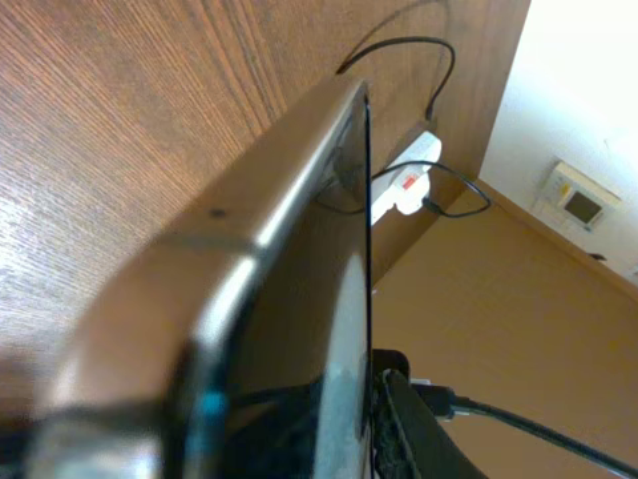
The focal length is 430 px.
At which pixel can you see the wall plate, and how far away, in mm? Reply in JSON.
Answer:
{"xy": [581, 200], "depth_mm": 764}

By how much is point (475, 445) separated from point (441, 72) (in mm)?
652

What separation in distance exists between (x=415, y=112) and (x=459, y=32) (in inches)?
3.92

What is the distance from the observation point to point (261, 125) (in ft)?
1.131

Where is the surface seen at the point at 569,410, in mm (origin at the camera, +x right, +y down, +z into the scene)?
(470, 321, 769)

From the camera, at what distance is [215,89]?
0.290 meters

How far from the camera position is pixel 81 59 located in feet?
0.727

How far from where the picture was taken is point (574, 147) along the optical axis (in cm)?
68.0

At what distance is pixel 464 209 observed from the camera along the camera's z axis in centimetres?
98.2

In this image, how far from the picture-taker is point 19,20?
19.4 cm

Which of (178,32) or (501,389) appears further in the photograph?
(501,389)

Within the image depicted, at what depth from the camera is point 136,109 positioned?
10.25 inches

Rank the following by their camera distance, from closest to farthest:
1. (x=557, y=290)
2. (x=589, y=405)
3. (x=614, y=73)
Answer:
(x=614, y=73), (x=589, y=405), (x=557, y=290)

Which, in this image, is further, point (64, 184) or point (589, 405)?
point (589, 405)

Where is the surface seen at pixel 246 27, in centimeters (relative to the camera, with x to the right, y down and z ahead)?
(-4.5, -13.3, 27.4)

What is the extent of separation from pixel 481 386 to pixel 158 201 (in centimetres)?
72.5

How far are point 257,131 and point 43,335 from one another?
0.722 feet

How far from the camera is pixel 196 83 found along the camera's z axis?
0.906 ft
